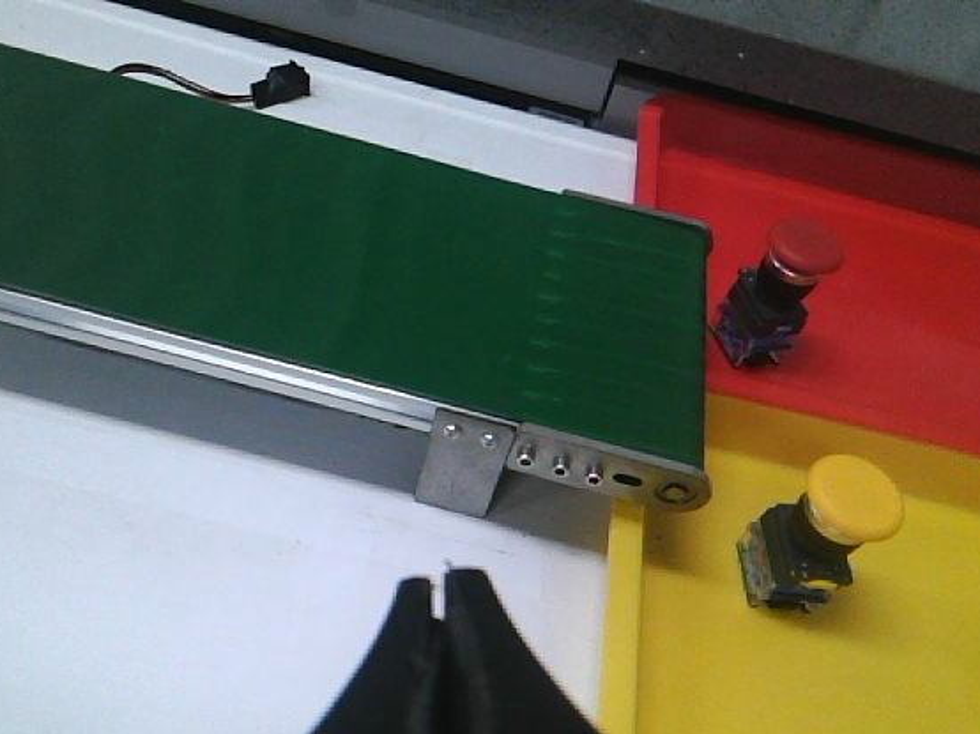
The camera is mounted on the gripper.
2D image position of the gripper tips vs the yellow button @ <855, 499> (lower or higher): Lower.
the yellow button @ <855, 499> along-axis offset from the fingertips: 201 mm.
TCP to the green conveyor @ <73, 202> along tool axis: 291 mm.
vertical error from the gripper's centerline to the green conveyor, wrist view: Up by 20 mm.
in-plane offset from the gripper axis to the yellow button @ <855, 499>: Right by 160 mm, down by 81 mm.
